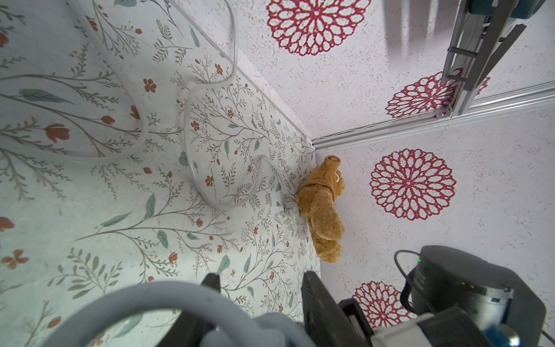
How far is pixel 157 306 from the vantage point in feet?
0.206

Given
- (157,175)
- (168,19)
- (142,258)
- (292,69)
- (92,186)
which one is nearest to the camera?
(92,186)

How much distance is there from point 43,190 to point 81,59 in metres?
0.119

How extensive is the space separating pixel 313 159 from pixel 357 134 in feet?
0.665

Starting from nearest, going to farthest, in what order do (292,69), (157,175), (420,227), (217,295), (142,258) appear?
(217,295) < (142,258) < (157,175) < (292,69) < (420,227)

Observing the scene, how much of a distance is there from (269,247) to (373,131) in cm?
54.2

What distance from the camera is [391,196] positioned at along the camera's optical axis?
62.9 centimetres

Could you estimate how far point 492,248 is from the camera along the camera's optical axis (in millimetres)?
482

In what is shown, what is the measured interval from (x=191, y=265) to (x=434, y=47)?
57.9 cm

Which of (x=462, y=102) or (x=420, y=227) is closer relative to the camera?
(x=462, y=102)

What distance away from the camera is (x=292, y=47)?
1.335ft

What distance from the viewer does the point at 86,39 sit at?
19.2 centimetres

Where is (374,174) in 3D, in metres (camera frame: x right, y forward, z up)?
(0.384, 0.676, -0.008)

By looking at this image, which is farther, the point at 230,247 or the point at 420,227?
the point at 420,227

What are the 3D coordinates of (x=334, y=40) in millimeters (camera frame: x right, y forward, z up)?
(141, 387, 247)

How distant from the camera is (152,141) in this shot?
0.232 meters

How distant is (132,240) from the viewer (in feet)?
0.670

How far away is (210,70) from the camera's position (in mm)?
325

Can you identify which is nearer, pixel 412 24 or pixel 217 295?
pixel 217 295

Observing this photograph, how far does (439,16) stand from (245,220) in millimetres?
477

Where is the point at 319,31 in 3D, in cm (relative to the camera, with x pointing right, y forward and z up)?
(10.7, 37.0, 25.2)

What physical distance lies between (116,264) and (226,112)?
0.250 metres

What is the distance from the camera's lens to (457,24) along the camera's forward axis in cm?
25.4
